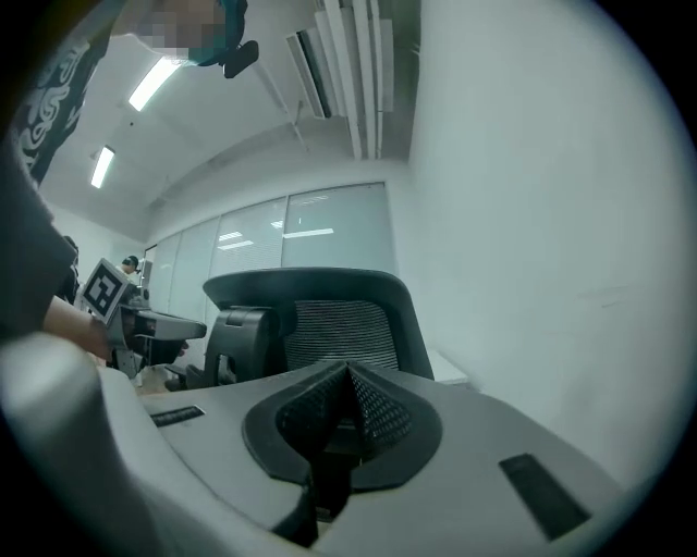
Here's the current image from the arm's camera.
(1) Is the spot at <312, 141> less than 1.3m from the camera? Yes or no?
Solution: No
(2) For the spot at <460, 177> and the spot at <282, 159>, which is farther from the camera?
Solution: spot at <282, 159>
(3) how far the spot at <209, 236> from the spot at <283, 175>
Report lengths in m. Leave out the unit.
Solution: 1.30
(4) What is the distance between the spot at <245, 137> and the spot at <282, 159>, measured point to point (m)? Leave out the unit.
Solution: 0.68
